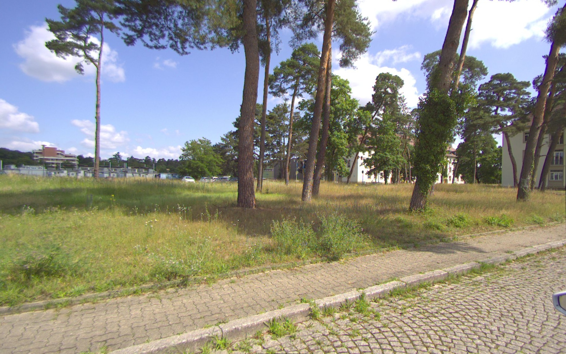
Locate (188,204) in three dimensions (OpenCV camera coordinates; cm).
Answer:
(-417, 105, 1251)

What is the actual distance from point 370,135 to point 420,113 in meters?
45.1

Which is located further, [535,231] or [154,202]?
[154,202]

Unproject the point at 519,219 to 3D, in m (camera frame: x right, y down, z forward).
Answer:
(8.25, 1.38, 10.23)

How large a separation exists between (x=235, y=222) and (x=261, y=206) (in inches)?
141

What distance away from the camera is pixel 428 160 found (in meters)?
9.89

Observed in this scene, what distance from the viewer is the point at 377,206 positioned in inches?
457

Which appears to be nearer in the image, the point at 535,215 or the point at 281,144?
the point at 535,215

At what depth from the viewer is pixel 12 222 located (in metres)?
7.30

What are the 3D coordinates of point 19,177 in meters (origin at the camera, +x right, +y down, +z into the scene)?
(-20.48, -0.13, 22.37)

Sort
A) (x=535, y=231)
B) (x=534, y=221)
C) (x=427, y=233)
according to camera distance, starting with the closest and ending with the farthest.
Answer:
(x=427, y=233) → (x=535, y=231) → (x=534, y=221)

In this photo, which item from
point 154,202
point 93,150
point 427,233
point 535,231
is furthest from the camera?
point 93,150

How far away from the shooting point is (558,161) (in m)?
51.4

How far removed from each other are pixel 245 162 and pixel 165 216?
3733mm

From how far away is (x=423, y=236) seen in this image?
23.2 ft

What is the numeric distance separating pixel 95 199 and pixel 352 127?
4343 centimetres

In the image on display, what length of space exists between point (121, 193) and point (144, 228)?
12010 millimetres

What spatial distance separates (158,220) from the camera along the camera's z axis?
25.3 ft

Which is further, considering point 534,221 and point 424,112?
point 534,221

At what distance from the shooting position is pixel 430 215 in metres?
9.55

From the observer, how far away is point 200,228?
6.72 meters

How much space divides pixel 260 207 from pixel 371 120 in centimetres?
4803

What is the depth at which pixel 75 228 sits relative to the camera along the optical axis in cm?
677
